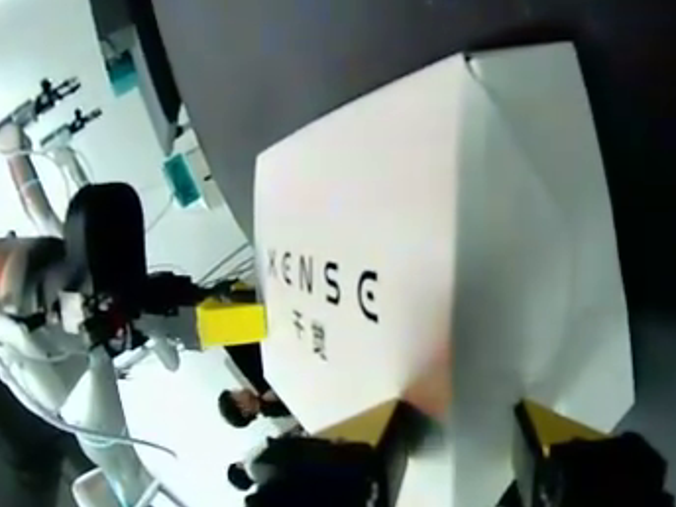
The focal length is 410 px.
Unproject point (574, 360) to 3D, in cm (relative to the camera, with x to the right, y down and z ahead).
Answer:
(6.8, 3.3, 10.3)

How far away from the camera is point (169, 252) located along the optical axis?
2.972 metres

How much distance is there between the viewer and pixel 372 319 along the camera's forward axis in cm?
12.1

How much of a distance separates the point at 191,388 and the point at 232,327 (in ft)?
10.101

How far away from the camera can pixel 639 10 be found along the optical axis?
0.066 metres

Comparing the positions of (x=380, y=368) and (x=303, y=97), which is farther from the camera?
(x=303, y=97)

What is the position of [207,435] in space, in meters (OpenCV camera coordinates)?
(-1.131, 1.419, 2.992)

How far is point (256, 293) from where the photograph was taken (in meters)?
0.259

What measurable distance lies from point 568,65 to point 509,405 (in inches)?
3.63

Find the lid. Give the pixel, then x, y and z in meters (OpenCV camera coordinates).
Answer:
(445, 234), at (0.023, -0.004, 0.087)

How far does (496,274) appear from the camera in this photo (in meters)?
0.088

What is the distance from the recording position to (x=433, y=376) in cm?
9.6

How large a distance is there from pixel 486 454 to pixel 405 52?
0.146 metres

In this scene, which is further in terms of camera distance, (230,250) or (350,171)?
(230,250)

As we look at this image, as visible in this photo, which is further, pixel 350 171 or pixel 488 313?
pixel 350 171

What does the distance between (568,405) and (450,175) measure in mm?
82

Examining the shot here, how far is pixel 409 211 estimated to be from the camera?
0.098 metres

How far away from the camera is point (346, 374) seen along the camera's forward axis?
0.144 m
